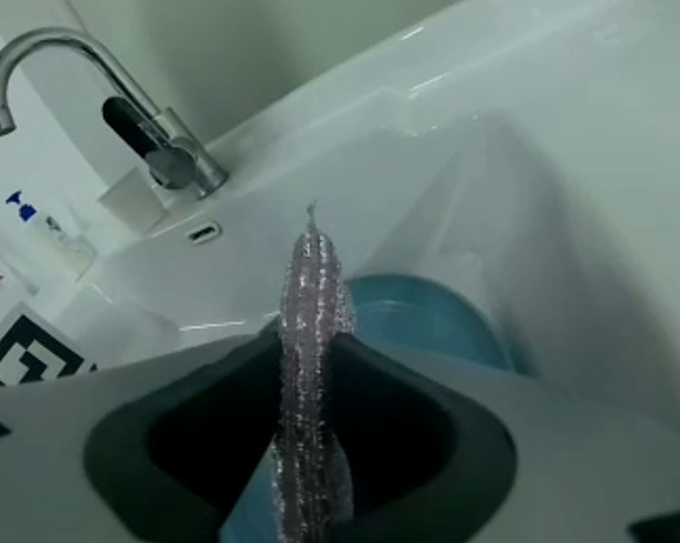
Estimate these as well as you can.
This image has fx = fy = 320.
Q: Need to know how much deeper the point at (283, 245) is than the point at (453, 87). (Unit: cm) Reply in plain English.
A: The point at (283, 245) sits 8.2 cm further back.
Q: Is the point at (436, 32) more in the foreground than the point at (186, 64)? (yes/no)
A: yes
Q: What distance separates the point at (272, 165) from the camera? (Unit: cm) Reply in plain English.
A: Estimated at 29.1 cm.
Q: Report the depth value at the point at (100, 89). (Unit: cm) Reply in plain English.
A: The point at (100, 89) sits about 43.4 cm away.
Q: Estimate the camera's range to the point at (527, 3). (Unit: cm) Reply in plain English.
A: Close to 18.9 cm.
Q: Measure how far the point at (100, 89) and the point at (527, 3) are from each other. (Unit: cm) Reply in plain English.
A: The distance is about 68.5 cm.
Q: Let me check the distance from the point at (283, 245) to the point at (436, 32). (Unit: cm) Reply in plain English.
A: Just about 24.7 cm.
